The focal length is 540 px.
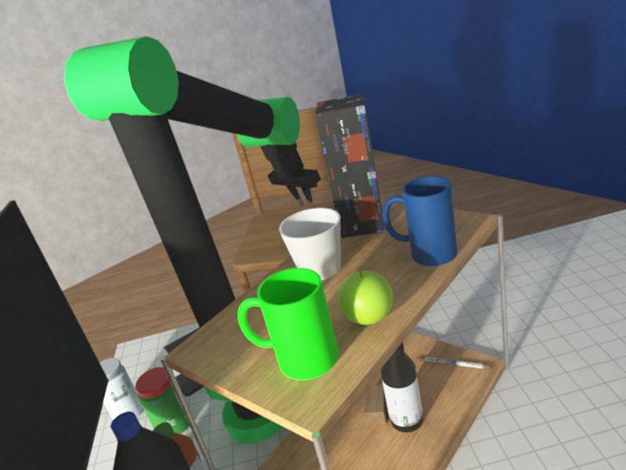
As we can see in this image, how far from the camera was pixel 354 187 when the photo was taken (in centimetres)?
84.2

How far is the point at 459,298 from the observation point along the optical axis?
1.201 metres

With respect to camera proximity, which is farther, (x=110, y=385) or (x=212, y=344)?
(x=110, y=385)

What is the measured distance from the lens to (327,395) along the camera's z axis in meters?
0.590

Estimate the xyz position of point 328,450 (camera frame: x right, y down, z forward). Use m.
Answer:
(0.026, 0.359, 0.901)

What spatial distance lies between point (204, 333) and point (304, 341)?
0.202 m

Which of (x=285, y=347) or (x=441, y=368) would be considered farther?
(x=441, y=368)

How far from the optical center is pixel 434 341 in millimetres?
1074

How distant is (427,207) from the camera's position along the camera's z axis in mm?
719

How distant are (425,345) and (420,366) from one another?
62 millimetres

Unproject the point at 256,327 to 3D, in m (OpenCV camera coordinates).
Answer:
(-0.076, 0.124, 0.726)

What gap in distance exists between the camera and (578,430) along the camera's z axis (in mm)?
852

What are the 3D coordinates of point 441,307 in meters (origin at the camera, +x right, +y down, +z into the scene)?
(0.284, 0.159, 1.186)

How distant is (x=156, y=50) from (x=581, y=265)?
3.313 ft

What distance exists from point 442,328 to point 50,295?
0.745 m

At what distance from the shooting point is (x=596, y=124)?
98.97 inches

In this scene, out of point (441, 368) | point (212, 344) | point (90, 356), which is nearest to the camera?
point (212, 344)

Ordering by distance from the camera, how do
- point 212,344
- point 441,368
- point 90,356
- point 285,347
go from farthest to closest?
point 441,368
point 90,356
point 212,344
point 285,347

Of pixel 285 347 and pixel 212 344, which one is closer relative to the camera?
pixel 285 347

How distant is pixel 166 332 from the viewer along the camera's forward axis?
132.1 centimetres

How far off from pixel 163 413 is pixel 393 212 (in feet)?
1.803

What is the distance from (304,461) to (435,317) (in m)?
0.435

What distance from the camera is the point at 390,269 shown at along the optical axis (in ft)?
2.553
